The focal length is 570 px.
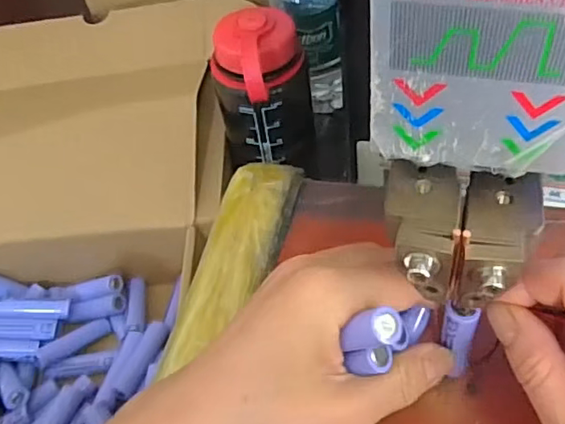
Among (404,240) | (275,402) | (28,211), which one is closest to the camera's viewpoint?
(404,240)

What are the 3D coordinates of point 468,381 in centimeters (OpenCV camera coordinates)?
(8.6, 7.6, 26.2)

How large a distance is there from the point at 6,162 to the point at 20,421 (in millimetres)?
226

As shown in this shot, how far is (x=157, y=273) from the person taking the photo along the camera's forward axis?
0.458m

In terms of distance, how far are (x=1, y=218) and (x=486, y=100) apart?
1.485 ft

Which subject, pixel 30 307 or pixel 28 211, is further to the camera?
pixel 28 211

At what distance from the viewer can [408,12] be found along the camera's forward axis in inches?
5.90

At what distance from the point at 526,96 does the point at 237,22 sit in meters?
0.246

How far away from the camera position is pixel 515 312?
0.716 feet

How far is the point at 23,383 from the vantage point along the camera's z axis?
0.410 m

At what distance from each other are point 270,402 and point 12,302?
274 mm

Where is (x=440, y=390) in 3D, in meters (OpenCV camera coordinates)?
(0.073, 0.080, 0.262)

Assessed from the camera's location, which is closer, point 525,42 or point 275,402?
point 525,42

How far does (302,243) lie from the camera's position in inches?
12.69

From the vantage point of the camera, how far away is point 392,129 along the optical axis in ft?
0.611

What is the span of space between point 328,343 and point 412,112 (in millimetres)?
96

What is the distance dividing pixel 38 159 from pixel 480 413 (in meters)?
0.437

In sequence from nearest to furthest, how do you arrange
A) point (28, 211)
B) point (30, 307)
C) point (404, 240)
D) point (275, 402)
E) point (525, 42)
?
1. point (525, 42)
2. point (404, 240)
3. point (275, 402)
4. point (30, 307)
5. point (28, 211)

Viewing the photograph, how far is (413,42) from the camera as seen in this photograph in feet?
0.515

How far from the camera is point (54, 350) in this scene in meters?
0.416

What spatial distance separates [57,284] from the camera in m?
0.453

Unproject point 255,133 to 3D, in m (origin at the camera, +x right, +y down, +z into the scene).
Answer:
(-0.017, -0.056, 0.401)
